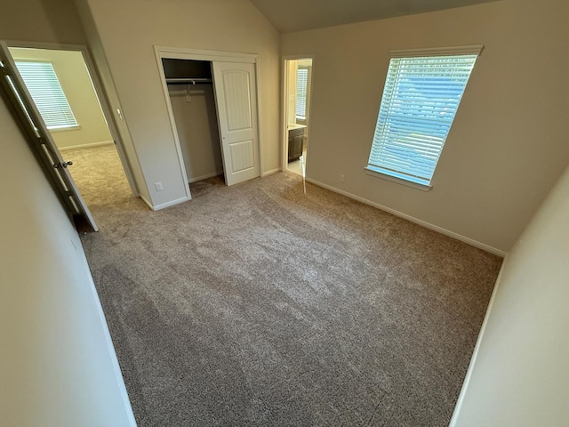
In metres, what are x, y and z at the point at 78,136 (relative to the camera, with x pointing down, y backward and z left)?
(-2.06, -6.01, 5.52)

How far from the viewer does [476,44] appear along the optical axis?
6.86 ft

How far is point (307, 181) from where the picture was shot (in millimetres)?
4316

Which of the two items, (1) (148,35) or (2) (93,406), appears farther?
(1) (148,35)

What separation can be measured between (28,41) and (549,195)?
17.7 feet

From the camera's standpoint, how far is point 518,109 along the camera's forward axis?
2.06m

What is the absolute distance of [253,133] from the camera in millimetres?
4105

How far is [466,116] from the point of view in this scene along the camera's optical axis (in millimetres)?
2336

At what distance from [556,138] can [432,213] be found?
1.26 m

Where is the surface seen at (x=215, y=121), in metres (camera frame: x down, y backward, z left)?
(-1.70, -4.13, 1.27)

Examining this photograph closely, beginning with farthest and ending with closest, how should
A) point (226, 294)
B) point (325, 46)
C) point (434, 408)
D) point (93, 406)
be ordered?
1. point (325, 46)
2. point (226, 294)
3. point (434, 408)
4. point (93, 406)

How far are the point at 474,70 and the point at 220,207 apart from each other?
11.0 feet

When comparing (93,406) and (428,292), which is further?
(428,292)

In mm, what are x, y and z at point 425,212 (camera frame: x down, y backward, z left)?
(-18, -2984, -1877)

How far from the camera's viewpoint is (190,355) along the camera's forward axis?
1.61m

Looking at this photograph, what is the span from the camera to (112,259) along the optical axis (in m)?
2.44

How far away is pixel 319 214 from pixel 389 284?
4.56 feet

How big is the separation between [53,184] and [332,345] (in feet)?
11.9

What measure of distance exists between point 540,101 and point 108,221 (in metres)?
4.91

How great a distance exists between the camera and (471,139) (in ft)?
7.80

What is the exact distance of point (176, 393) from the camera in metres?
1.42

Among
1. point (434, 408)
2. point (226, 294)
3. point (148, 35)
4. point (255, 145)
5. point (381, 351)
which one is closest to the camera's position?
point (434, 408)
